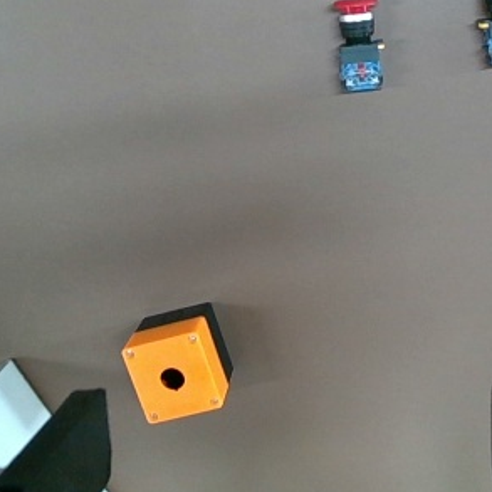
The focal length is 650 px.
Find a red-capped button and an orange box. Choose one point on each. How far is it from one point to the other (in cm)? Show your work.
Red-capped button: pixel (356, 4), depth ≈ 53.8 cm
Orange box: pixel (177, 360), depth ≈ 57.6 cm
Offset in the image plane ≈ 34.5 cm
Depth offset = 57.6 − 53.8 = 3.8 cm
Straight-line distance = √(offset in the image plane² + depth offset²) = √(34.5² + 3.8²) = 34.7 cm
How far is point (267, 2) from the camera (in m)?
0.563
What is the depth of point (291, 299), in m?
0.625
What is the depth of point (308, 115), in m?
0.585
